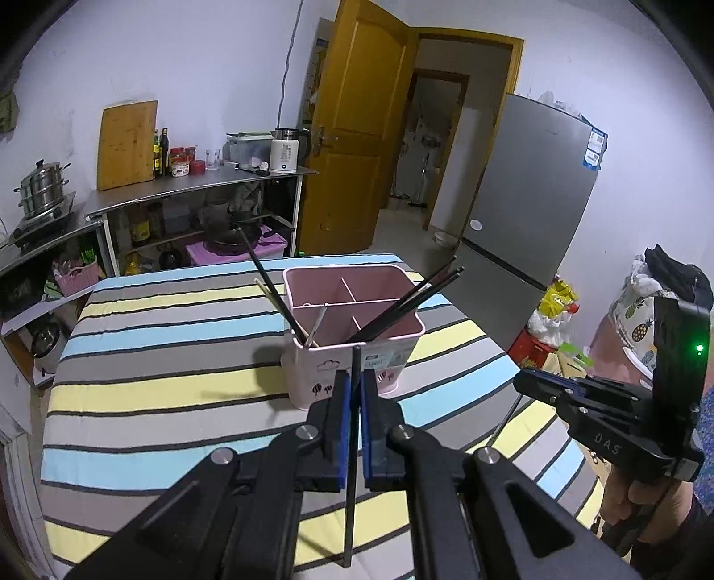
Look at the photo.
> How far away does the steel shelf located at x=200, y=183 sit from the point where this was shot?
98.2 centimeters
> How far away does the grey fridge located at x=527, y=201 sit from the point where this was shot?
94.2 centimeters
> How far away does the striped tablecloth located at x=170, y=384 sit from the point where this was shot?
28.5 centimeters
